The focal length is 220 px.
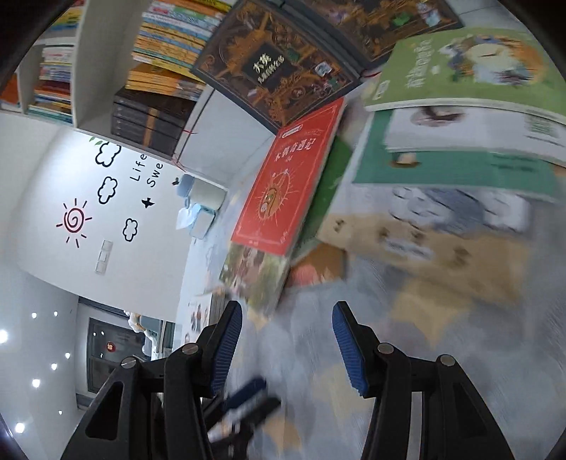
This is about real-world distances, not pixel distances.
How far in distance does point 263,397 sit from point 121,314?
4.86 meters

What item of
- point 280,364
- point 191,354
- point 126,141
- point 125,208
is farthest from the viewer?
point 125,208

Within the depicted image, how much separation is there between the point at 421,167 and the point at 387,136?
0.171 ft

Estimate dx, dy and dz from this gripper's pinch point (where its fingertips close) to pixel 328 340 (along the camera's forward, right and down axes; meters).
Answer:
(0.040, 0.035, 0.038)

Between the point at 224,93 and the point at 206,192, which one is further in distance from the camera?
the point at 206,192

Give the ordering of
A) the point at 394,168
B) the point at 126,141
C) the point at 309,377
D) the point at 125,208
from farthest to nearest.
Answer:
the point at 125,208
the point at 126,141
the point at 309,377
the point at 394,168

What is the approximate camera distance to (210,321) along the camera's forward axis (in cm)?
30.9

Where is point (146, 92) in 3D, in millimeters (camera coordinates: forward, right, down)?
(352, -346, -397)

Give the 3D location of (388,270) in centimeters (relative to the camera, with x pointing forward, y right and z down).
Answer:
(14.4, 7.5, 1.4)

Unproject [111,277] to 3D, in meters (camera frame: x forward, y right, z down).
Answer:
(1.224, -1.273, 0.200)

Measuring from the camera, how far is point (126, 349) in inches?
137.68

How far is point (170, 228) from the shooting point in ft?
5.21

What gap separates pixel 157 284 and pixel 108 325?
3.70 m

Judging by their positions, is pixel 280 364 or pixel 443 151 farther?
pixel 280 364

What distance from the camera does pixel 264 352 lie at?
0.23 metres

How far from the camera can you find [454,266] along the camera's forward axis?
0.10 m

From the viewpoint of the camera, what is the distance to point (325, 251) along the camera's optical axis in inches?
7.71

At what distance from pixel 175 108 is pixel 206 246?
39.6 cm

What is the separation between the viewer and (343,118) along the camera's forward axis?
0.25 meters

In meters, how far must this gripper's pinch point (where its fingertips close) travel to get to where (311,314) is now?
0.07

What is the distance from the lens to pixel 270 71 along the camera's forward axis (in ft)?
0.87

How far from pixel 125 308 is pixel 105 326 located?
3.62 metres

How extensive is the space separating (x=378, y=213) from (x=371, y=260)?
1.43 inches

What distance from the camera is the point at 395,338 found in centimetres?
12.4

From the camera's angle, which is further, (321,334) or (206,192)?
(206,192)

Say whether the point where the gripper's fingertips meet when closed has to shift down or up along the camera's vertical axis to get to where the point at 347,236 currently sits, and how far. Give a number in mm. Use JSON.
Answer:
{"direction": "up", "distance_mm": 48}

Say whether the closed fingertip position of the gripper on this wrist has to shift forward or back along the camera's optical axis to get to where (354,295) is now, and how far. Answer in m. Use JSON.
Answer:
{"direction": "forward", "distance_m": 0.033}
